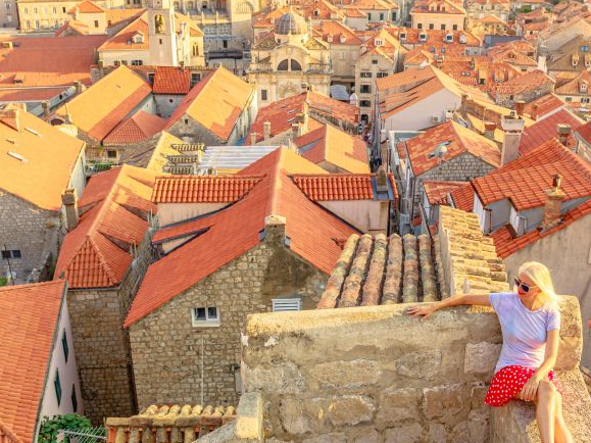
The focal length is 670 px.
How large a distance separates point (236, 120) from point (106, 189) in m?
15.7

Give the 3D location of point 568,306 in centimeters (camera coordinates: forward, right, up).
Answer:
(481, 201, -63)

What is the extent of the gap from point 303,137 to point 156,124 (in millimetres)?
11487

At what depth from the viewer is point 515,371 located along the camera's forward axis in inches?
180

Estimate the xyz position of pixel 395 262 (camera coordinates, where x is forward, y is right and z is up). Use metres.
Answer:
(7.44, 1.13, -0.46)

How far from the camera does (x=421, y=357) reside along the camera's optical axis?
16.4 feet

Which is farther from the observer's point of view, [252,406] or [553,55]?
[553,55]

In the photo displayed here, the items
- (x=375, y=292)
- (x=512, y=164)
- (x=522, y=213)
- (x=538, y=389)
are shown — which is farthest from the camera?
(x=512, y=164)

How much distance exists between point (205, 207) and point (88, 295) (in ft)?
12.2

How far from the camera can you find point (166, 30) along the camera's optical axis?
2132 inches

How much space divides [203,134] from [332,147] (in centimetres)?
914

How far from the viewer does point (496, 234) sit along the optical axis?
14.5 meters

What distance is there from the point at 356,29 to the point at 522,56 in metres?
26.3

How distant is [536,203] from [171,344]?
841 centimetres

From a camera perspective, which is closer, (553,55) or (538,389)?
(538,389)

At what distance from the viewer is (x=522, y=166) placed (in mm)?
17407

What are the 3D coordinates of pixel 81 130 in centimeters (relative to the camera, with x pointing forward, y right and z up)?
(3629, -1144, 492)

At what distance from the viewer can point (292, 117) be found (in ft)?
117

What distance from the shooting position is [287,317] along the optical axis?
4.99 meters

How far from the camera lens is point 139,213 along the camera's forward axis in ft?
72.6

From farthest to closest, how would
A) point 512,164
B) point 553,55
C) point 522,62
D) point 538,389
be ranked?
point 553,55 → point 522,62 → point 512,164 → point 538,389

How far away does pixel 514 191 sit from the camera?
14.6m

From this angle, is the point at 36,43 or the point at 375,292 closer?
the point at 375,292
